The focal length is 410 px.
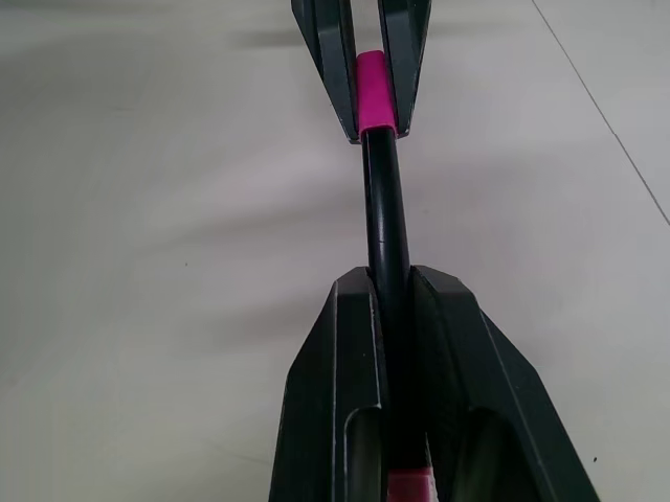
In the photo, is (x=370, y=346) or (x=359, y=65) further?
(x=359, y=65)

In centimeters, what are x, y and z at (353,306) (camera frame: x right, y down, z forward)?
(0.4, 1.0, 7.3)

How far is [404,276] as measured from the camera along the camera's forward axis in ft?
0.289

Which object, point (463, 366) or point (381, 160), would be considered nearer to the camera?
point (463, 366)

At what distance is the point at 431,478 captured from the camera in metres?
0.075

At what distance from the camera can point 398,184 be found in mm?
99

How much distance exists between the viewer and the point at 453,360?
0.062 m

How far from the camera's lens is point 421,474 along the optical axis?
0.076 m

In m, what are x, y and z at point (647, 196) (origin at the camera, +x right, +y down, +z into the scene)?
(0.200, -0.035, 0.257)

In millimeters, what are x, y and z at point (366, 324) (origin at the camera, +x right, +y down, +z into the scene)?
(6, 12, 69)

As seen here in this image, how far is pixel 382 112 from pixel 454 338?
6.5 centimetres

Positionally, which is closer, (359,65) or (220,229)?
(359,65)

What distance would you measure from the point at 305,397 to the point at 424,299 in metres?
0.029

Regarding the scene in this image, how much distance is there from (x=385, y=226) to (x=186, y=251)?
118mm

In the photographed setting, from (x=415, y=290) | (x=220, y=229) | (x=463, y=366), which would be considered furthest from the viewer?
(x=220, y=229)

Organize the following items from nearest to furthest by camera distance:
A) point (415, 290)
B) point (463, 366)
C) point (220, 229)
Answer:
point (463, 366) → point (415, 290) → point (220, 229)

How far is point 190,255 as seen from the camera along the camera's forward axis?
0.601 feet

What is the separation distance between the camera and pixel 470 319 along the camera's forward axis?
67 millimetres

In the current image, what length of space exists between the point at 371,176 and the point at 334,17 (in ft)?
0.168

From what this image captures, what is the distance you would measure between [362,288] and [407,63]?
67 mm

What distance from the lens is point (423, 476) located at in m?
0.076

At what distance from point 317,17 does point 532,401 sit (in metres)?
0.111

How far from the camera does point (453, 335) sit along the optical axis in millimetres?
64
